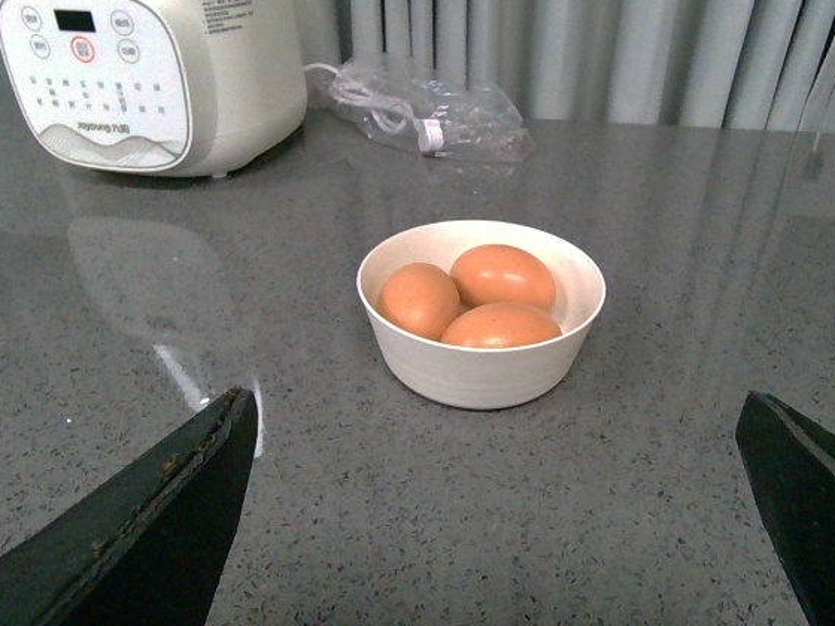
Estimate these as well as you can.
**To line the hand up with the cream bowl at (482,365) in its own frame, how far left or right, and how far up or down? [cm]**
Move 0.9 centimetres to the right and 8.4 centimetres down.

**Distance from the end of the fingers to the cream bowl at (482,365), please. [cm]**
The cream bowl at (482,365) is 14.4 centimetres away.

